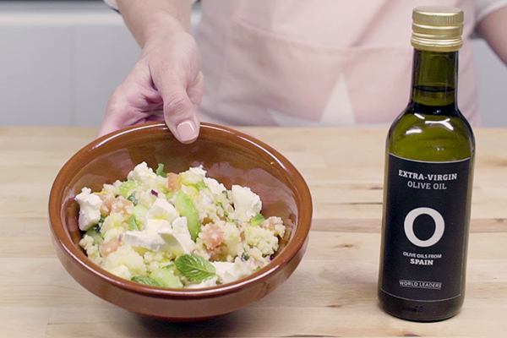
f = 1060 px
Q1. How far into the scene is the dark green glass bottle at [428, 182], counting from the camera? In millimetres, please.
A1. About 663 mm

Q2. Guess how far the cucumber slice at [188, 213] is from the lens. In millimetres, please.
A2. About 708 mm

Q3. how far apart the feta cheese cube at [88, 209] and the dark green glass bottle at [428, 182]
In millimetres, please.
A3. About 232 mm

